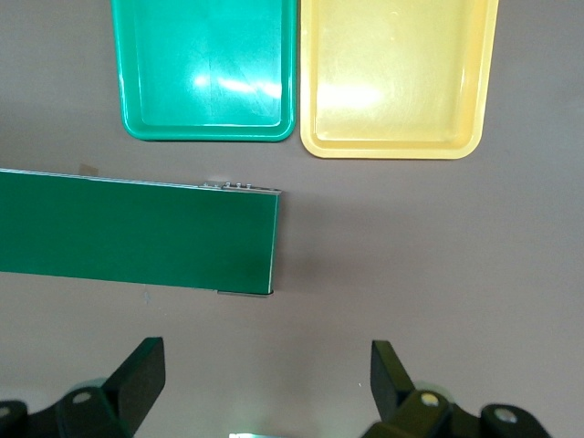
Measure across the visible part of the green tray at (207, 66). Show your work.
Actual span ≈ 25.0 cm
Opposite edges: (119, 70), (295, 70)
Span in pixels = 295 − 119 = 176 px
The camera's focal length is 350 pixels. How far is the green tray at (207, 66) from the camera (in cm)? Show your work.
Distance = focal length × actual span ÷ span in pixels = 350 × 25.0 ÷ 176 = 49.7 cm
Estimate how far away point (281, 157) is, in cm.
54.5
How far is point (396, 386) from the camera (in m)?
0.114
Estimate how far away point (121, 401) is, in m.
0.114
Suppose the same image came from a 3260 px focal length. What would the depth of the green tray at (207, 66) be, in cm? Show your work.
Distance = focal length × actual span ÷ span in pixels = 3260 × 25.0 ÷ 176 = 463.1 cm
